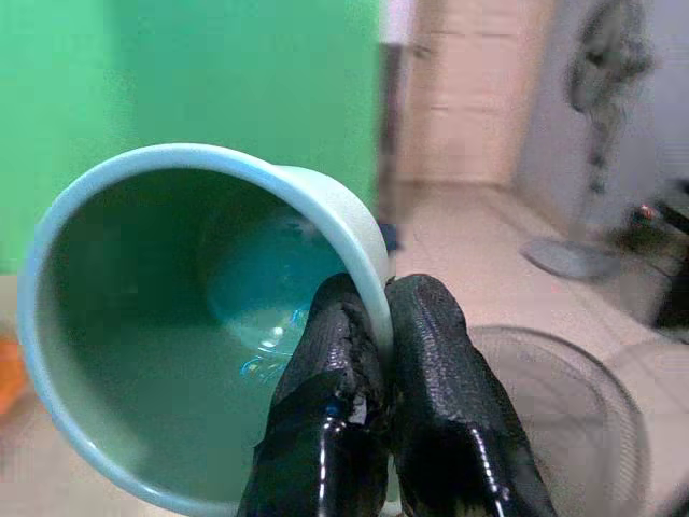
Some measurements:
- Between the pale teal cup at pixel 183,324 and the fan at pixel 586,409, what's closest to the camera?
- It looks like the pale teal cup is nearer.
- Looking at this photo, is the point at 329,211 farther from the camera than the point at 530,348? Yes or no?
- no
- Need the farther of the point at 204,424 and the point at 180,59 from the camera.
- The point at 180,59 is further away.
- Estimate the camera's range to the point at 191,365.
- The depth is 129 mm.
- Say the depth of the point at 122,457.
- It's about 88 mm away.
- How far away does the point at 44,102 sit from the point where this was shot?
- Approximately 385 mm.
